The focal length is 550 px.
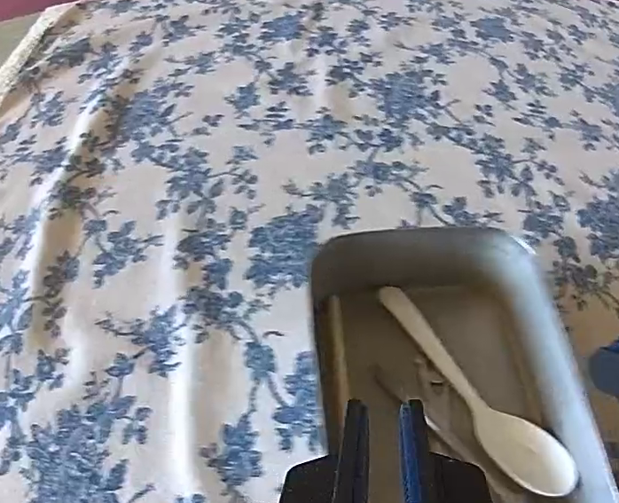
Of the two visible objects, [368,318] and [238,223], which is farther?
[238,223]

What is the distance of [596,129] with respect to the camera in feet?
1.42

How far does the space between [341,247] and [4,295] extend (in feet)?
0.77

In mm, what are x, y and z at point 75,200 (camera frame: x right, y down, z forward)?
(-178, -40, 387)

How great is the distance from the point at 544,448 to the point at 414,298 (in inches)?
4.64

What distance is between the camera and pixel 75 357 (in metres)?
0.30

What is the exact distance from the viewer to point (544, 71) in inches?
19.67

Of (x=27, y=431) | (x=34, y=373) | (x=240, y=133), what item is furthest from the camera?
(x=240, y=133)

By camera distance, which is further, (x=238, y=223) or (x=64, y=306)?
(x=238, y=223)

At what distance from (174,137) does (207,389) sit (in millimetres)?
225

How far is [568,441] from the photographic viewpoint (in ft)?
0.77

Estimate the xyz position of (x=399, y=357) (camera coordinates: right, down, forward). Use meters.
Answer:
(0.049, 0.059, 0.295)

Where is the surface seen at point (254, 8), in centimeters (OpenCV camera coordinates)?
(-7.0, -27.7, 58.0)

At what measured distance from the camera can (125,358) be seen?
300mm

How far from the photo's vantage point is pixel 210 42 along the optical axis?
21.06 inches

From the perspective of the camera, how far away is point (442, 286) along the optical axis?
320 millimetres

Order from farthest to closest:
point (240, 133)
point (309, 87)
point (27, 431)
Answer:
point (309, 87) > point (240, 133) > point (27, 431)

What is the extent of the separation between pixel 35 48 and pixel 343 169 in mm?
426

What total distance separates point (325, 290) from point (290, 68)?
0.888 feet

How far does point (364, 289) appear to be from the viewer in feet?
1.04

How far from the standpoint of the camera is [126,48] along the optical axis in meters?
0.54

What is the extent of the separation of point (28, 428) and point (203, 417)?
4.19 inches

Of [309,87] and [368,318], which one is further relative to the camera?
[309,87]
